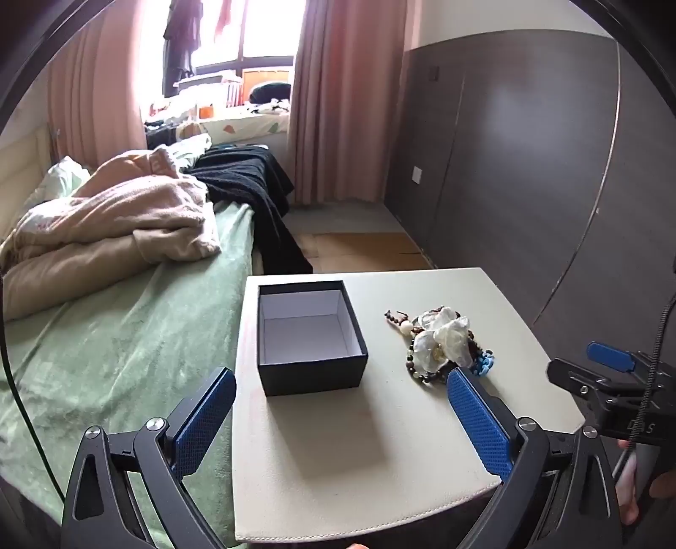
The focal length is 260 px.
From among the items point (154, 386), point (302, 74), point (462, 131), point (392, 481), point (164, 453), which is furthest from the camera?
point (302, 74)

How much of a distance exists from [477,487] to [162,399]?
0.347m

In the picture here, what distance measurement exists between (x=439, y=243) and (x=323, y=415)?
3.710 feet

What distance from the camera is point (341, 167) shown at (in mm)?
1526

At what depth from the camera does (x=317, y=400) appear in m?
0.255

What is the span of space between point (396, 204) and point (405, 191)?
0.157 m

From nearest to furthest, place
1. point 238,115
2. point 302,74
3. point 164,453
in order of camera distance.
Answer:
point 164,453 → point 302,74 → point 238,115

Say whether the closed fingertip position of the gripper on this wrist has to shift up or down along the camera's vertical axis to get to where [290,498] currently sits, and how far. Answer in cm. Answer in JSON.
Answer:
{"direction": "down", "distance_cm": 14.4}

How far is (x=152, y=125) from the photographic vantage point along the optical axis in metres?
1.301

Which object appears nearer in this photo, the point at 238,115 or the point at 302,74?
the point at 302,74

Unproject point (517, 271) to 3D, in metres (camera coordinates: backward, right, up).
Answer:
(-0.716, 0.589, 0.074)

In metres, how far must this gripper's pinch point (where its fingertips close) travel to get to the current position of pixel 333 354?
0.173

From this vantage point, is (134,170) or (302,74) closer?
(134,170)

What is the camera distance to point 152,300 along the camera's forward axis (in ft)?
1.097

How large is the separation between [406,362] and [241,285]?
0.288m

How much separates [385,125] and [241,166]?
98.9 centimetres

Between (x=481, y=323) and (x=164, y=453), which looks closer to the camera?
(x=164, y=453)

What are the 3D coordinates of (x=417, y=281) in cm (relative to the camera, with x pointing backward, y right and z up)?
(-42.4, 13.0, 2.0)

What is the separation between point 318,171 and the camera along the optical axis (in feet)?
4.912

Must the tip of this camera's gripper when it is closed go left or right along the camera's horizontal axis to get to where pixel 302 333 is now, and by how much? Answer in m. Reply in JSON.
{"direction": "left", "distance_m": 0.047}

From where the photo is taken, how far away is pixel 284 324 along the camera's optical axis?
1.079 feet

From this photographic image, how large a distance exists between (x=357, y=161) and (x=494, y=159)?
38.86 inches

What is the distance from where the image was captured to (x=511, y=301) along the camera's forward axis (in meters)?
0.756

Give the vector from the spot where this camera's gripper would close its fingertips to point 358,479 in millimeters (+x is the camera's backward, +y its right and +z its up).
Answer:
(-61, 17, -134)

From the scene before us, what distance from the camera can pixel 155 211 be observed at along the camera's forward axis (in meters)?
0.395

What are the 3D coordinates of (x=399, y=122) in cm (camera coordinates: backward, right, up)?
(-136.6, 38.1, 109.2)

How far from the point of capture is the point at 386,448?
0.218m
